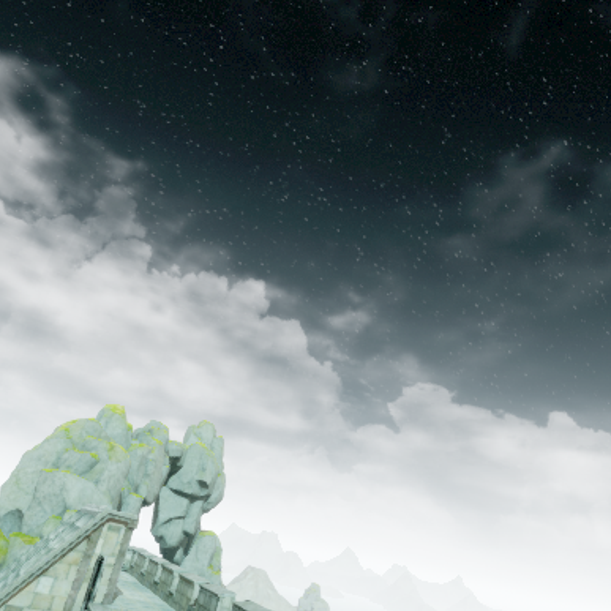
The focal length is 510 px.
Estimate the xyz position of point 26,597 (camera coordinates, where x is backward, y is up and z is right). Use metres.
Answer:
(-17.20, -10.81, -10.05)

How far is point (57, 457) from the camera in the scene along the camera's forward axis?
35145 millimetres

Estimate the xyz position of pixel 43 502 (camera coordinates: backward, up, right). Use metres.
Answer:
(-32.22, -13.65, -17.34)

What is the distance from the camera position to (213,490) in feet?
173

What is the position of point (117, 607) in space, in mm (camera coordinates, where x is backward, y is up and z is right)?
(-18256, -11839, -7176)

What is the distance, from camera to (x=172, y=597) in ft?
69.4

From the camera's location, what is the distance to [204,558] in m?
52.5

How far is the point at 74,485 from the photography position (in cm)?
3291

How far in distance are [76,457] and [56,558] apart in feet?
59.3

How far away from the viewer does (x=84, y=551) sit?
729 inches

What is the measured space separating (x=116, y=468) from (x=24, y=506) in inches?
241

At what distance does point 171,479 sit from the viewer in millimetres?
50960

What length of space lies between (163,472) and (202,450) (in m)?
7.41

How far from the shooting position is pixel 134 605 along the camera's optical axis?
19.4 m

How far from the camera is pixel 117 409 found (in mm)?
44860
